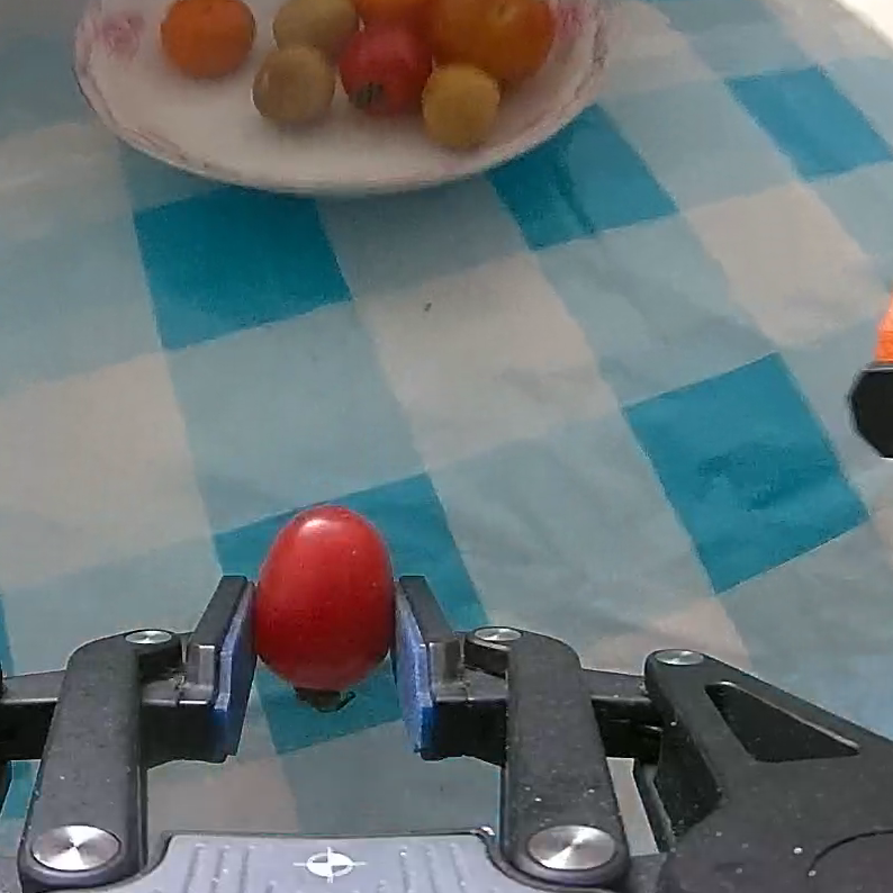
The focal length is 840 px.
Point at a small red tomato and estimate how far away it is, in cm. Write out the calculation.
Position in the image: (321, 612)
Edges: (323, 507), (323, 692)
Span in pixels = 692 - 507 = 185 px
Actual span: about 3.3 cm
Depth = focal length * actual span / span in pixels = 840 * 3.3 / 185 = 15.0 cm
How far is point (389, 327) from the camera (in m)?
0.231
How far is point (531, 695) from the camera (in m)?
0.092
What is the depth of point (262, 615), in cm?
14.2
